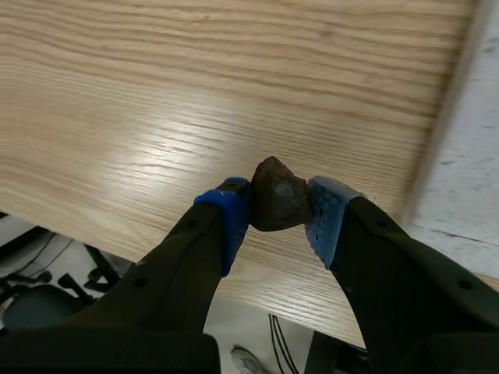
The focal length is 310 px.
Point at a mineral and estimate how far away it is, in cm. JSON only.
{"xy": [274, 195], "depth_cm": 12.3}
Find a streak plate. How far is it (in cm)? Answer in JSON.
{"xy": [467, 149], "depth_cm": 8.8}
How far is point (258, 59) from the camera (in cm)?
11.4
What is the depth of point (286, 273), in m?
0.159
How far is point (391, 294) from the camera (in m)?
0.088
